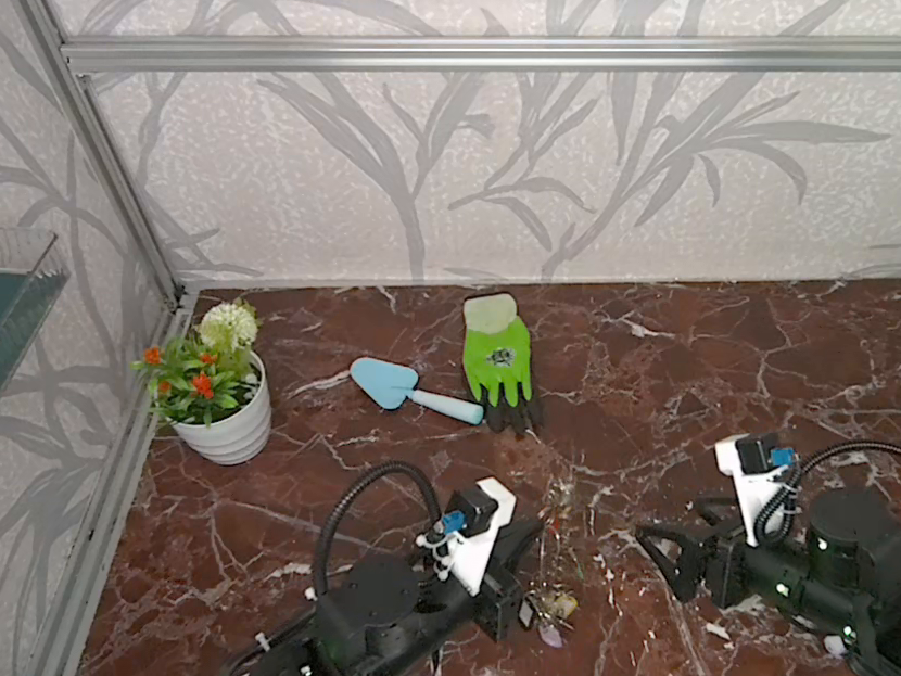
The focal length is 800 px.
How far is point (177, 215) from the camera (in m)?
1.166
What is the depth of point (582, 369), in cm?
113.2
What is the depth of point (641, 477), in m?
1.020
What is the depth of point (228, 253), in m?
1.227
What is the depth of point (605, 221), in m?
1.186
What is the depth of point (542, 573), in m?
0.745
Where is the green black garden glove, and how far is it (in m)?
(497, 340), 1.153 m
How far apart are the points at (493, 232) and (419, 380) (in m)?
0.258
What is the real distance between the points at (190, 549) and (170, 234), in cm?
48.9
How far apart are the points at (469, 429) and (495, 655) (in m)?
0.301
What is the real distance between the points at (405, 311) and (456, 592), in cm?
61.6
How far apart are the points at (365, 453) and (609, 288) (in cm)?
45.3
